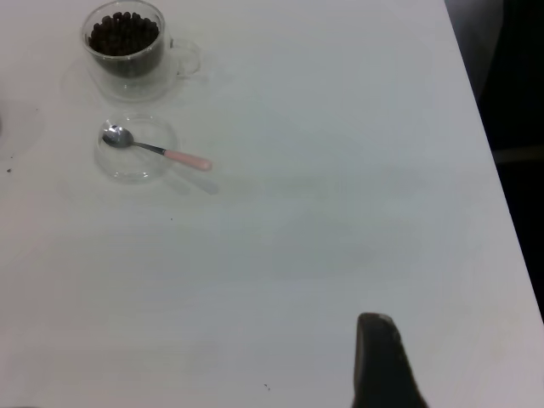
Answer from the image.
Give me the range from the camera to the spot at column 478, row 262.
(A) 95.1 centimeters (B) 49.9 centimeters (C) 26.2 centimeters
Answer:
(B)
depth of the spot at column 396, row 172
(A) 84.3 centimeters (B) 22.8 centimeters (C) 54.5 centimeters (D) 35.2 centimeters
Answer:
(C)
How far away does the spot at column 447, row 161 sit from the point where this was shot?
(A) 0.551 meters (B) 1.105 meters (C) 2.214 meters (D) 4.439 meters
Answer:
(A)
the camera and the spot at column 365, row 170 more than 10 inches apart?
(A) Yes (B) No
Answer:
(A)
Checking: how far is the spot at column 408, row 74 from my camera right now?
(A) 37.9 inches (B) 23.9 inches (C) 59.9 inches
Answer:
(B)
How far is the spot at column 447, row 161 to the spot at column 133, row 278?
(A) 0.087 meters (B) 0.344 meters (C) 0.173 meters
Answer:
(B)
